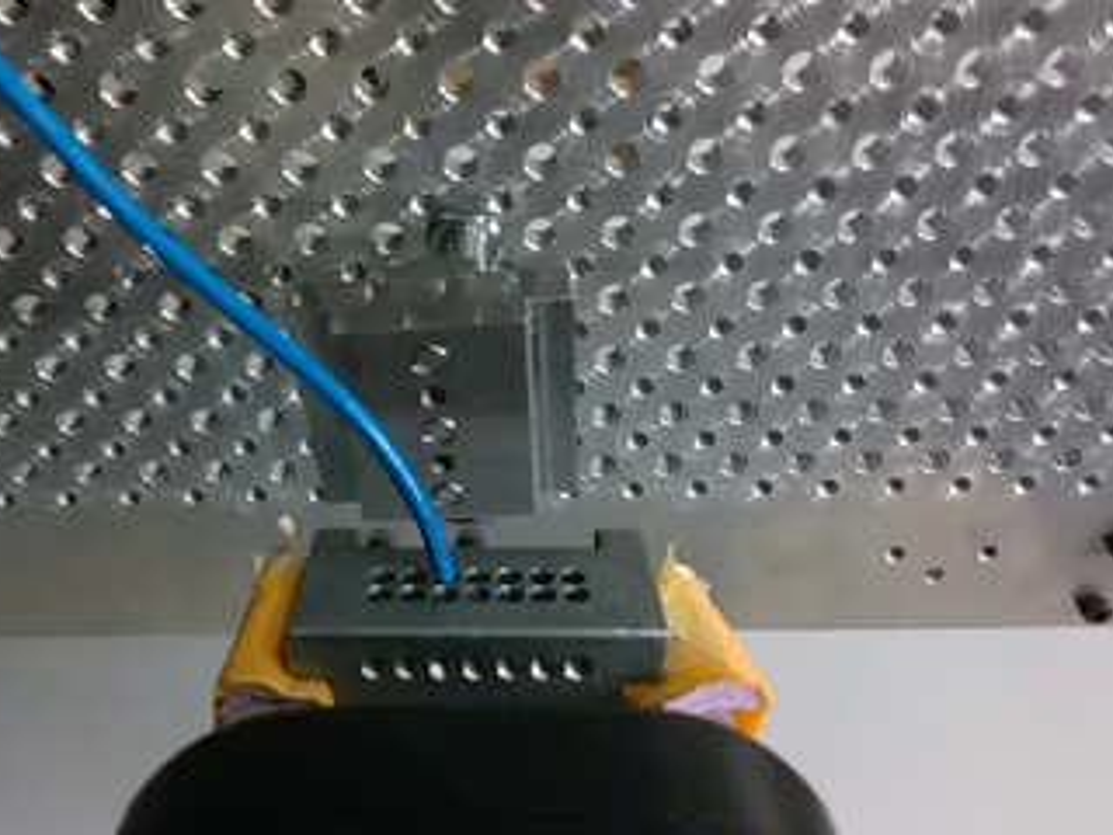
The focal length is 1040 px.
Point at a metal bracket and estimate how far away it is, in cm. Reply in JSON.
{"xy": [547, 631], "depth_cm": 11.9}
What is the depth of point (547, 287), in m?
0.161
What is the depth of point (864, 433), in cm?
31.5
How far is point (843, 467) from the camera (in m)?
0.324
